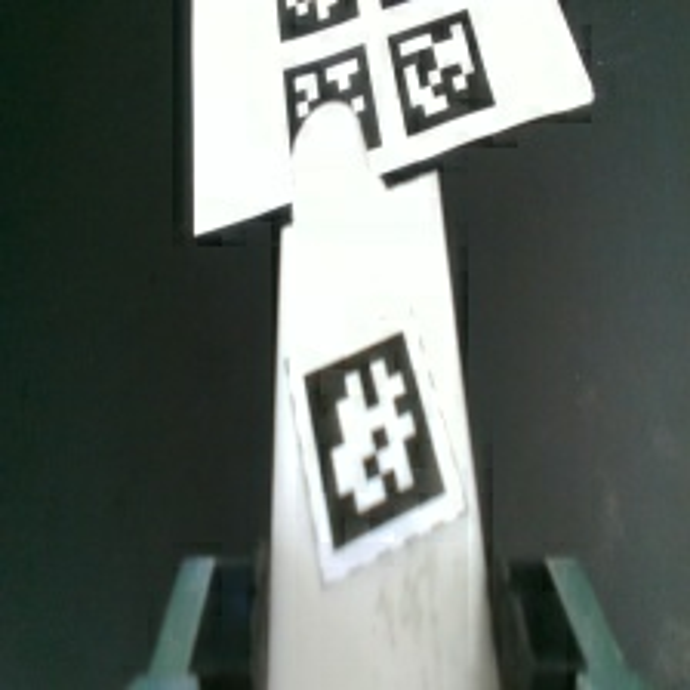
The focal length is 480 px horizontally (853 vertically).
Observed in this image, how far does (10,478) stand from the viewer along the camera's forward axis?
0.211m

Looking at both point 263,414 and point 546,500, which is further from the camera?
point 263,414

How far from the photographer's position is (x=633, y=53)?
0.261m

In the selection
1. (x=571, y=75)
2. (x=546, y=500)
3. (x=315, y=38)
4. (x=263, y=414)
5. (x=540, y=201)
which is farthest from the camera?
(x=315, y=38)

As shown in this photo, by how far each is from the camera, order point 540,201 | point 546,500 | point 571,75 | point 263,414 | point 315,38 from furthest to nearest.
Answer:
point 315,38 > point 571,75 > point 540,201 > point 263,414 > point 546,500

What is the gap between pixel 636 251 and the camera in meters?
0.220

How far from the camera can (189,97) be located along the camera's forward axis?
281 millimetres

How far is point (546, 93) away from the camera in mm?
256

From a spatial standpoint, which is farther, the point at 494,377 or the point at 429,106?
the point at 429,106

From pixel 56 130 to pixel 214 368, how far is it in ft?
0.477

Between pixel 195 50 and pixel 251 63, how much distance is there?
37 millimetres

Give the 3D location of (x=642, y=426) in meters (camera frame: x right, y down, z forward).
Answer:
(0.116, 0.019, 0.193)

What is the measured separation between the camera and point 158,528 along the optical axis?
0.650ft

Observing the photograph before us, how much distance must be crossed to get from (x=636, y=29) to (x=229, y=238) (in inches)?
8.98

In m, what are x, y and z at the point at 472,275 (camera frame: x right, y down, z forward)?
(0.056, -0.017, 0.224)

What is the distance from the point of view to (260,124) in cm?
26.9

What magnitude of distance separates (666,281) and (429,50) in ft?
0.447

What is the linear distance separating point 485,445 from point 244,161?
150 millimetres

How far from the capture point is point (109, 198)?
0.855 ft

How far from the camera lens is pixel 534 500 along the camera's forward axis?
18.8cm

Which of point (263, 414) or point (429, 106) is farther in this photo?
point (429, 106)

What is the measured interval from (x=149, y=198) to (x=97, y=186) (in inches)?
1.26

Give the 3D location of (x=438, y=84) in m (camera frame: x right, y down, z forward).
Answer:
(0.049, -0.078, 0.266)
